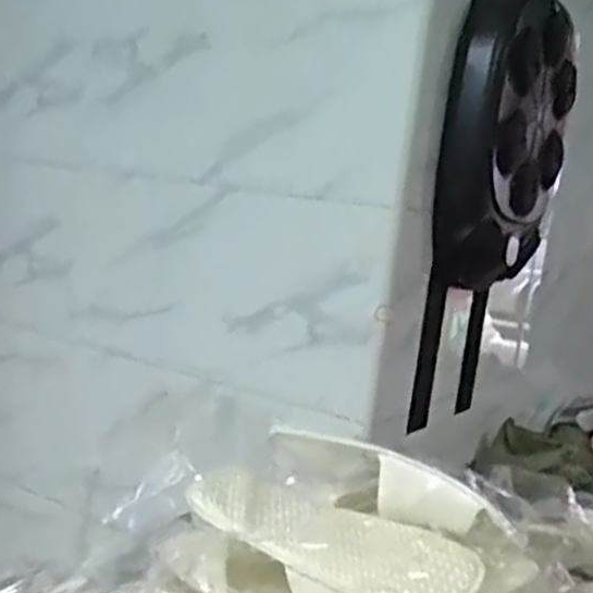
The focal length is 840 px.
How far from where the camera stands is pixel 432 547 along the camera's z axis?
2.040 feet

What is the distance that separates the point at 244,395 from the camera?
178.8 centimetres

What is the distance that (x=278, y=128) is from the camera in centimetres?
157.2

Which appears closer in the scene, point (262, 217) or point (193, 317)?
point (262, 217)

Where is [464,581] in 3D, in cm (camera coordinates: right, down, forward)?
(12.2, 20.7, 60.0)

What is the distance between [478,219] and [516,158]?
0.436 feet

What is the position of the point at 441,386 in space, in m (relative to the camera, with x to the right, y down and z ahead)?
(0.318, 0.199, 1.838)

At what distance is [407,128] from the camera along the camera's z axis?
5.002 ft

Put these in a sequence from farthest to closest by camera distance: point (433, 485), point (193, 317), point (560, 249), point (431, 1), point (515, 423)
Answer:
1. point (560, 249)
2. point (515, 423)
3. point (193, 317)
4. point (431, 1)
5. point (433, 485)

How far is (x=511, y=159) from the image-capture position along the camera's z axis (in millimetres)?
1601

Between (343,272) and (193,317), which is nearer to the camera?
(343,272)

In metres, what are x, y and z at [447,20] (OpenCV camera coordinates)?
(0.267, -0.487, 1.512)

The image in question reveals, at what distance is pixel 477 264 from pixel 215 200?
1.760ft

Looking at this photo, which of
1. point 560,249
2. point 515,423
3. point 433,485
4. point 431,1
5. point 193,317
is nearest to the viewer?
point 433,485

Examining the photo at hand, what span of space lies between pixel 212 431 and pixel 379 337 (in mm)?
567

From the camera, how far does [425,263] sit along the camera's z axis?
1595mm

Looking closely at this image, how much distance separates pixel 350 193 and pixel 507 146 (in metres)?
0.315

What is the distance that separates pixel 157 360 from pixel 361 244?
627mm

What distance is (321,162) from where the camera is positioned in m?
1.544

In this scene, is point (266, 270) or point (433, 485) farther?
point (266, 270)

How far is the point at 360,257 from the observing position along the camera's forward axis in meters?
1.539

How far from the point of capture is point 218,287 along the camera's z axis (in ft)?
5.766

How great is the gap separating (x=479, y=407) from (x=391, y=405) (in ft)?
1.408
